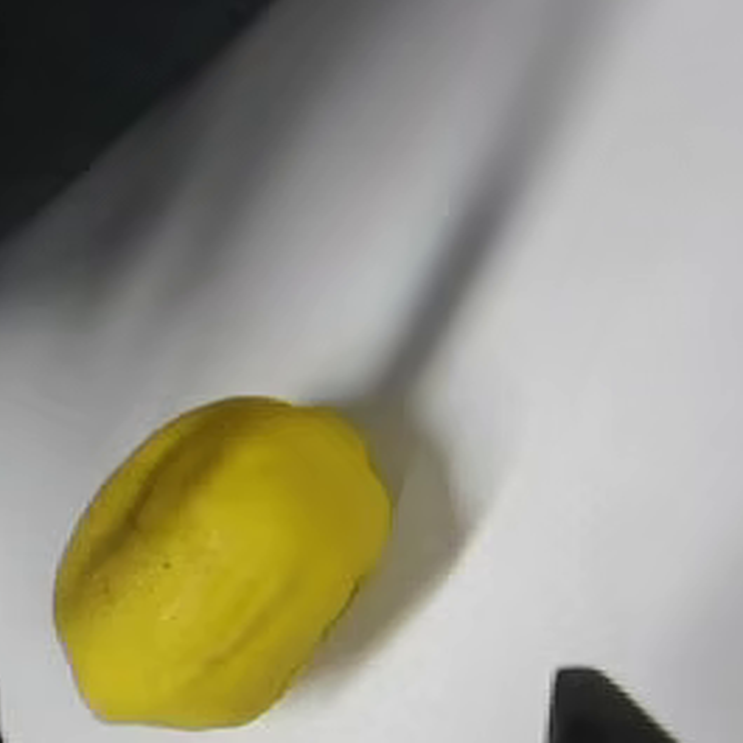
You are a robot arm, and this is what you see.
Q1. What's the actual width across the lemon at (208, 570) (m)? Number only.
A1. 0.046

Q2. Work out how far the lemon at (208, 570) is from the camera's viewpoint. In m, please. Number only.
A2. 0.224

